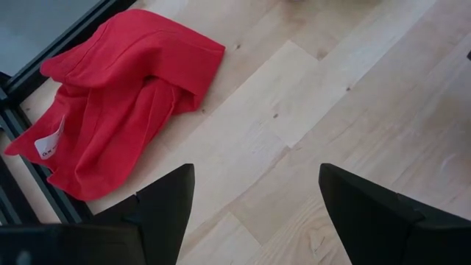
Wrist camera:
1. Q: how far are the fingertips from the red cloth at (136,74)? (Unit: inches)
8.2 inches
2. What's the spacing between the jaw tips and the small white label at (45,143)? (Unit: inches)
10.5 inches
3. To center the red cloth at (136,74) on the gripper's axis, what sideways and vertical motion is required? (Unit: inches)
left: 4.7 inches, up: 1.1 inches
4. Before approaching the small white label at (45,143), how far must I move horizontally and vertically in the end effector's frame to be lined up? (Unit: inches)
left: 8.7 inches, down: 1.7 inches
